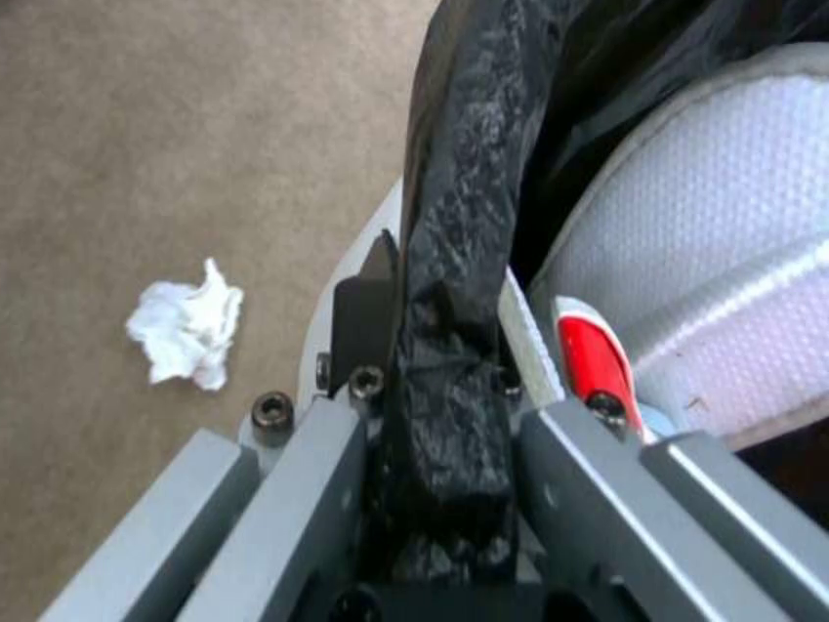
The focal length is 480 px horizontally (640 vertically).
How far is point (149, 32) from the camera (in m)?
0.569
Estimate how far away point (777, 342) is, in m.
0.169
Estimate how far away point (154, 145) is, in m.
0.519
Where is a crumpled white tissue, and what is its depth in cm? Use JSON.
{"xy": [184, 335], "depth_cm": 42.9}
